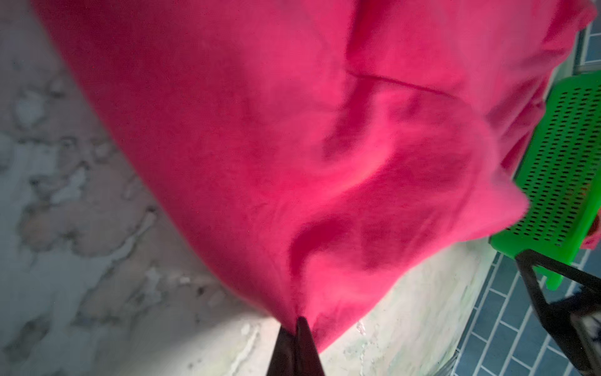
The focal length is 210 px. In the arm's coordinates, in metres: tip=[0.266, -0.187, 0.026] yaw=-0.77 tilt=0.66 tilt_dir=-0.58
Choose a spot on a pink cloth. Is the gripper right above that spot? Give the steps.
Pink cloth: pixel (318, 131)
Where the gripper would land: (269, 302)
Offset right in the image ≈ 0.017 m
Offset up in the image ≈ 0.077 m
Image right, in the arm's axes = (cos(yaw), sin(yaw)) = (cos(-0.77), sin(-0.77)) = (0.718, -0.696)
Image up, in the arm's axes = (-sin(yaw), cos(yaw)) = (0.696, 0.718)
Move = offset right · image right + offset up · image up = 0.017 · (0.718, -0.696) + 0.077 · (0.696, 0.718) = (0.066, 0.043) m
Target = tip + move = (0.266, -0.187) + (0.066, 0.043) = (0.332, -0.144) m
Length of the move = √(0.066² + 0.043²) = 0.079 m
Lined up (within 0.02 m)? 0.079 ≥ 0.02, so no
